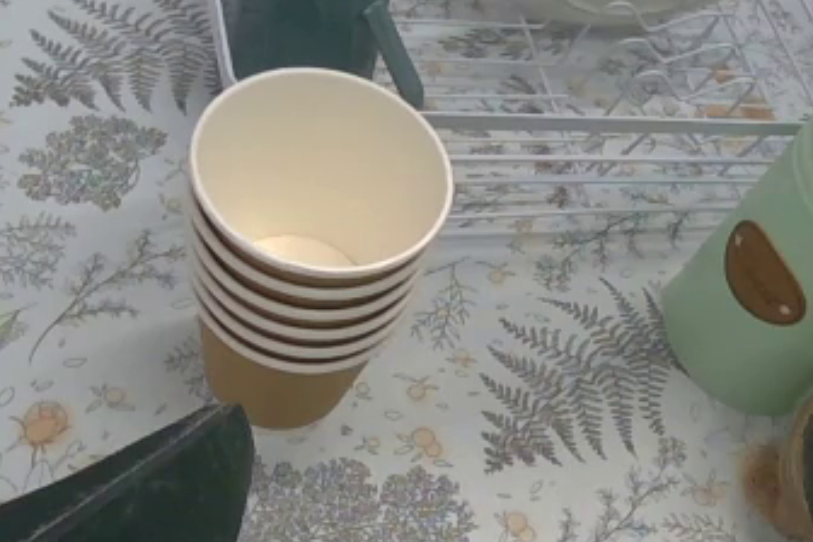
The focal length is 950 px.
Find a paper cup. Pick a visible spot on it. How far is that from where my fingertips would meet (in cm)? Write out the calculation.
Where the fingertips would meet: pixel (524, 433), depth: about 14.9 cm
Paper cup: pixel (323, 177), depth: about 34.2 cm
Ahead = object depth - fingertip depth = 34.2 - 14.9 = 19.3 cm
Right of the fingertips: about -7.4 cm
Down from the fingertips: about -6.9 cm
Straight-line distance = sqrt(ahead^2 + right^2 + down^2) = sqrt(19.3^2 + (-7.4)^2 + (-6.9)^2) = 21.8 cm
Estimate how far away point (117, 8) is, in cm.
52.6
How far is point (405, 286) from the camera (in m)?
0.336
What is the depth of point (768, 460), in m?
0.523
